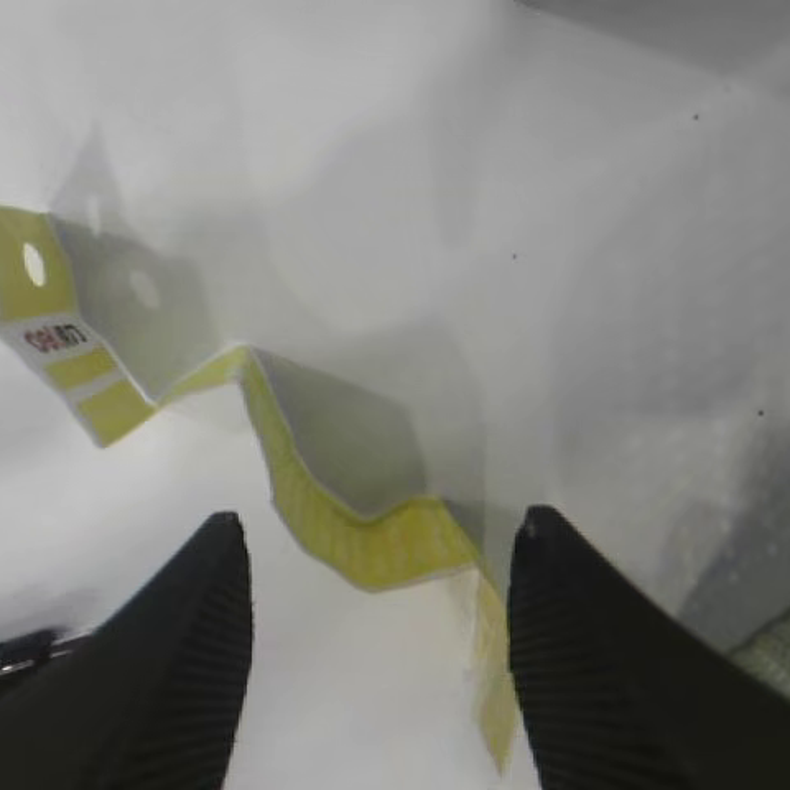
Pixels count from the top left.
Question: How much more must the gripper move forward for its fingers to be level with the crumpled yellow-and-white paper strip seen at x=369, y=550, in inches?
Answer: 1.0

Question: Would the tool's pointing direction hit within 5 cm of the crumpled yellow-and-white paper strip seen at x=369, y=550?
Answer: Yes

